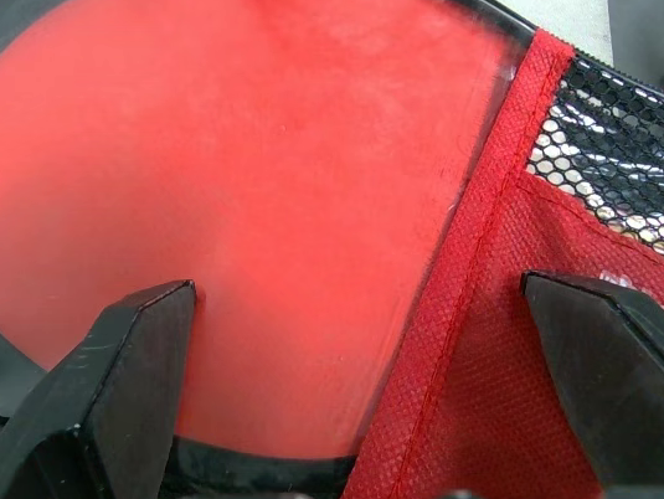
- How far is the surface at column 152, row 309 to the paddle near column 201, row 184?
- Around 1.8 inches, point to point.
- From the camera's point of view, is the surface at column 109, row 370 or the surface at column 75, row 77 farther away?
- That's the surface at column 75, row 77.
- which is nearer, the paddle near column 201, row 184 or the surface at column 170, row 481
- Going with the surface at column 170, row 481.
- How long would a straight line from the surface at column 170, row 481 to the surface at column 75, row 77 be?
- I get 4.2 inches.
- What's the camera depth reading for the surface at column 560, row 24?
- 6.9 inches or so.
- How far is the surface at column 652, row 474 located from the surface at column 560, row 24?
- I get 6.3 inches.
